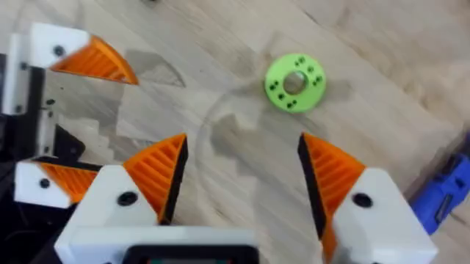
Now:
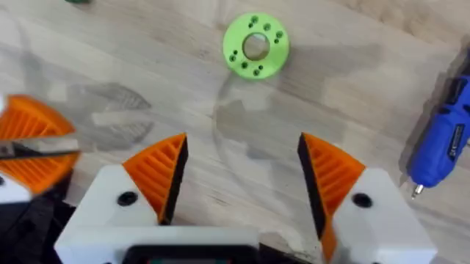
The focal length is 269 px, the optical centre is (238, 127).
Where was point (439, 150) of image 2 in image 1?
[428, 213]
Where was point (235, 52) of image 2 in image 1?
[276, 83]
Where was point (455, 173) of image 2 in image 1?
[433, 235]
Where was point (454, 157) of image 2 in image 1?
[439, 221]
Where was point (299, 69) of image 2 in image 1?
[325, 112]
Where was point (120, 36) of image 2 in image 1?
[174, 38]
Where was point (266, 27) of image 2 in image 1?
[310, 69]
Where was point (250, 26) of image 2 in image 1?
[296, 64]
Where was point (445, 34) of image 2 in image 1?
[452, 115]
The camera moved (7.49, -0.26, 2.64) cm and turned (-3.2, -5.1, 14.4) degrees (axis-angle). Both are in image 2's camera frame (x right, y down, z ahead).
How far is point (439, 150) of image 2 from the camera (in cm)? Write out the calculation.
Same point in image 1: (428, 213)
Lens distortion: small
With the camera's turn undone = (428, 213) rotated by (3.2, 5.1, -14.4) degrees = (479, 147)
Shift in x = 479 − 439 = 40 px
Pixels from centre = 479 − 238 = 241 px
Depth = (focal length × move right − pixels from centre × move ahead) / shift = (269 × 7.49 − 241 × 2.64) / 40 = (2014.81 − 636.24) / 40 = 1378.57 / 40 = 34.5 cm
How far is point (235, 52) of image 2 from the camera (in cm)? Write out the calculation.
Same point in image 1: (276, 83)
Lens distortion: small
With the camera's turn undone = (276, 83) rotated by (3.2, 5.1, -14.4) degrees = (287, 55)
Shift in x = 287 − 235 = 52 px
Pixels from centre = 287 − 238 = 49 px
Depth = (focal length × move right − pixels from centre × move ahead) / shift = (269 × 7.49 − 49 × 2.64) / 52 = (2014.81 − 129.36) / 52 = 1885.45 / 52 = 36.3 cm
